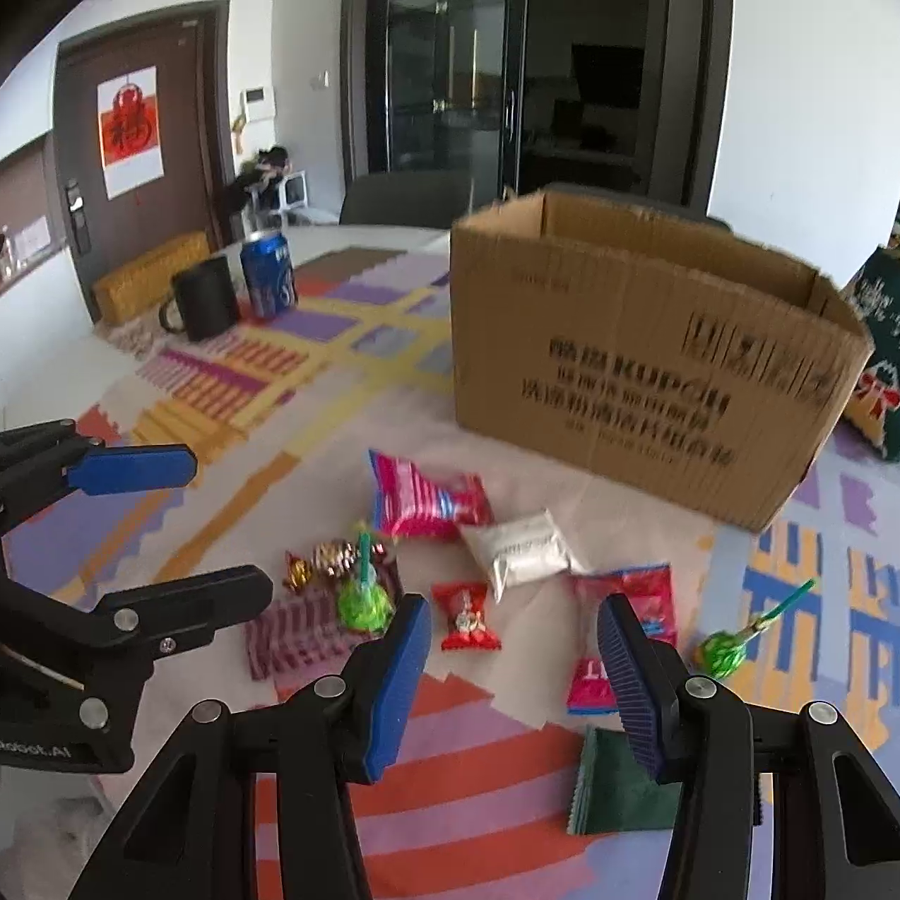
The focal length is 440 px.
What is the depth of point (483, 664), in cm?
19.8
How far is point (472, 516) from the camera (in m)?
0.24
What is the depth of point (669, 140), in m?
1.08
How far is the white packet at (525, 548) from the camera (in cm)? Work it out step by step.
Actual size ≈ 4.7 cm
Opposite edges: (479, 566), (563, 535)
Apparent size = √((563 − 479)² + (566 − 535)²) = 90 px
Distance = focal length × actual size ÷ apparent size = 440 × 4.7 ÷ 90 = 23.0 cm
